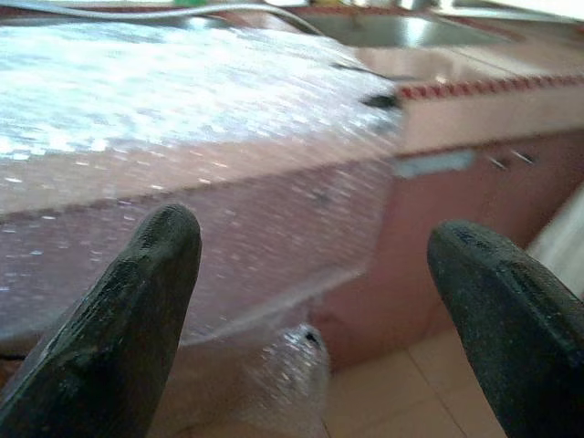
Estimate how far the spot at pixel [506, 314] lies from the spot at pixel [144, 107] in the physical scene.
about 28.0 cm
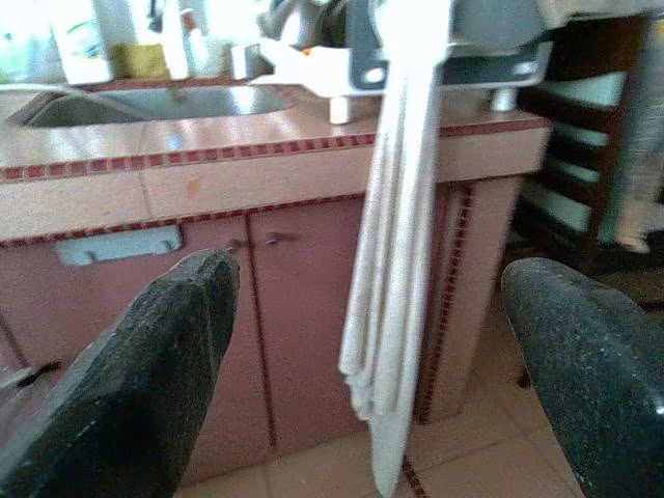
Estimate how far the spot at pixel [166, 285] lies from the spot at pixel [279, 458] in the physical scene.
about 94.4 cm
